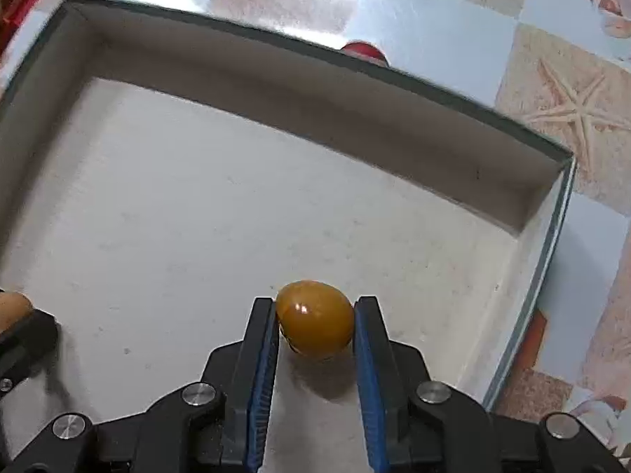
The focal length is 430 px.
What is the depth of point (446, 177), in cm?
14.1
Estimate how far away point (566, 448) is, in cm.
5.8
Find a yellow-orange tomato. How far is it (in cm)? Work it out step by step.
Pixel: (315, 318)
Endpoints: (315, 281), (315, 357)
Size in the image = 357 - 281 = 76 px
Real size ≈ 2.1 cm
Distance = focal length · real size / size in the image = 430 · 2.1 / 76 = 11.9 cm
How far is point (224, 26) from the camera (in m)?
0.136
